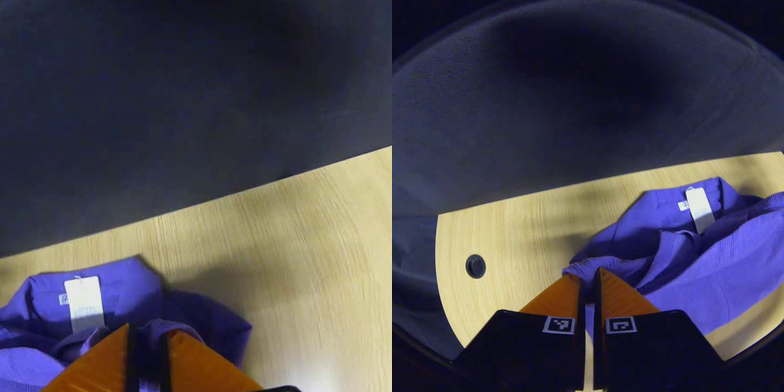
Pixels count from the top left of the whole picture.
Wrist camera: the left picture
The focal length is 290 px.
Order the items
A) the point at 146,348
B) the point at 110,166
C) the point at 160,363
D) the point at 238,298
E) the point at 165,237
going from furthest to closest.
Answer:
1. the point at 165,237
2. the point at 238,298
3. the point at 110,166
4. the point at 146,348
5. the point at 160,363

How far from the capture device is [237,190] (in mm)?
345

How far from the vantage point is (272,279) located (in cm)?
29.4

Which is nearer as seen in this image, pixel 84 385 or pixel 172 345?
pixel 84 385

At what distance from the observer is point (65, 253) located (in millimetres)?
366

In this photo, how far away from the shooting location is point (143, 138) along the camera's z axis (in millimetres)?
194

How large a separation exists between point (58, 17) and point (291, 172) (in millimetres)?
305

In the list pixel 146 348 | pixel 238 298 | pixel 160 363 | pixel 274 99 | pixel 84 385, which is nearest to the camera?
pixel 84 385

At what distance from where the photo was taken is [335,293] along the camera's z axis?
0.879 feet

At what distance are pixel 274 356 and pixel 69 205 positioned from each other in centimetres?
28.3

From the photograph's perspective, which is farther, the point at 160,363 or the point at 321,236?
the point at 321,236

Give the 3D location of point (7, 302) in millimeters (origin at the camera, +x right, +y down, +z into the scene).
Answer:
(-289, 192, 341)

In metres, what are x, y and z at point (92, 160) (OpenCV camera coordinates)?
(-0.077, -0.031, 0.202)

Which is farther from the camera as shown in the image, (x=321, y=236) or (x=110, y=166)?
(x=321, y=236)

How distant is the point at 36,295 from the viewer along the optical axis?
0.326 m

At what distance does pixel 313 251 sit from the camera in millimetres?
300

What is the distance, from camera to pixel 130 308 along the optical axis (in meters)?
0.296

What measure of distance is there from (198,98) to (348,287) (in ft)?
0.874

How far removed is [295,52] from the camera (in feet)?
0.477

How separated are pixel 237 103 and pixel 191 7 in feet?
0.290

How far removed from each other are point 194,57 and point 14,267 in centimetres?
43.5

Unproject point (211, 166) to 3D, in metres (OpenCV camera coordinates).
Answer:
(0.015, -0.031, 0.263)

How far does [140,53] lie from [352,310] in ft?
1.060
